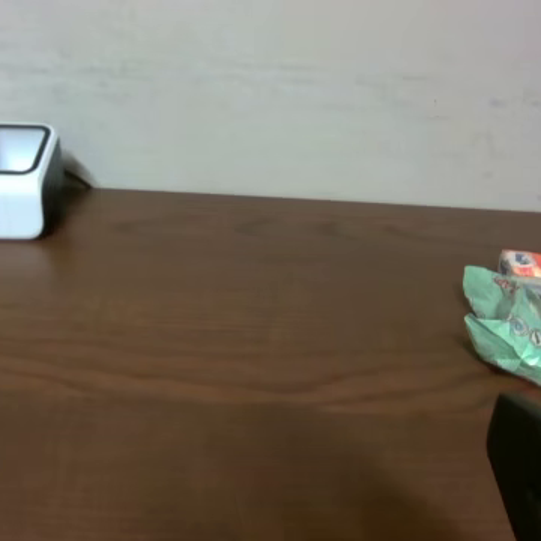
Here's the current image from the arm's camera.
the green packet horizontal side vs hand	right
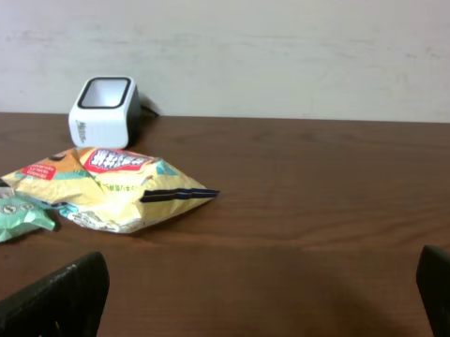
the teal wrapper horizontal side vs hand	left
